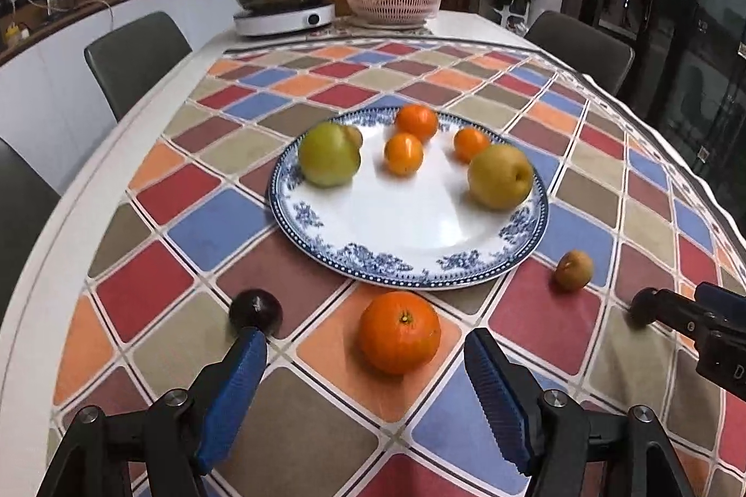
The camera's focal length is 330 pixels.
**In a mirrored copy of the camera image, which side of the yellow pear would the green apple appear on: left or right?**
Right.

**If the arm reached for the image centre instead of the small brownish fruit at (x=573, y=270), which way would it be off from the small brownish fruit at (x=573, y=270), left or right?**
Left.

**To stop the yellow pear from being pushed sideways into the green apple, which side of the yellow pear should a stopper go on, right or left, as the camera sees it?**
Left.

**If held right in front of the wrist camera, which would block more of the view, the small brownish fruit at (x=573, y=270) or the green apple?**
The green apple.

**For a time-of-flight sensor at the lens, would the loose orange at (x=399, y=332) or the green apple return its echo earlier? Answer the loose orange at (x=399, y=332) or the green apple.**
The loose orange.

**Is the small brownish fruit at (x=573, y=270)'s pixel x-coordinate less than half the image width?**
No.

